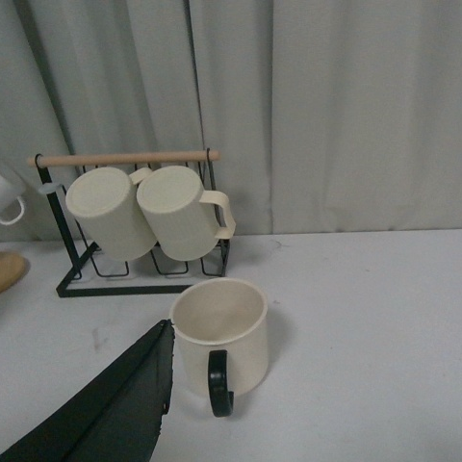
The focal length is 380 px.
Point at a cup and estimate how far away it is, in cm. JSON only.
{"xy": [218, 317], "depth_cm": 43.2}
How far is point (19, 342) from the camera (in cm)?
45.3
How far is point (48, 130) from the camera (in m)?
0.529
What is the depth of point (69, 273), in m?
0.546
